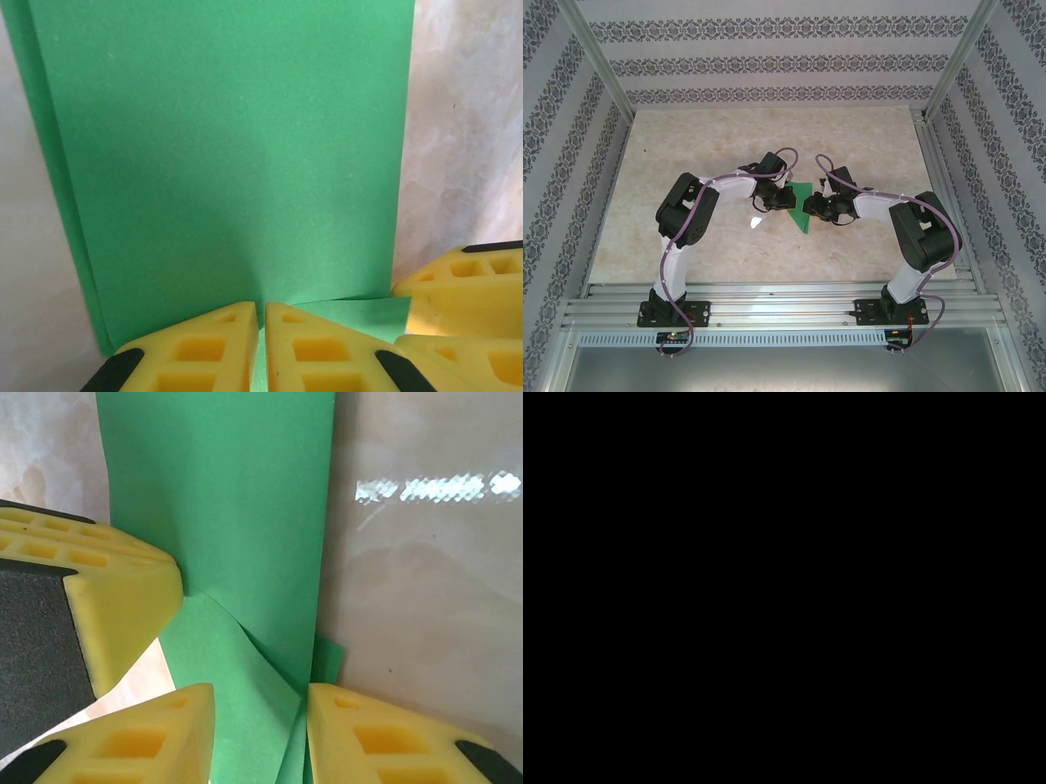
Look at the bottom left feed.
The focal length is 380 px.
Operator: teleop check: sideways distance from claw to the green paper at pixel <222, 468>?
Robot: Close to 1.1 centimeters to the left.
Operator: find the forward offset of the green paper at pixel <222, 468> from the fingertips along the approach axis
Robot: Estimated 3.5 centimeters.
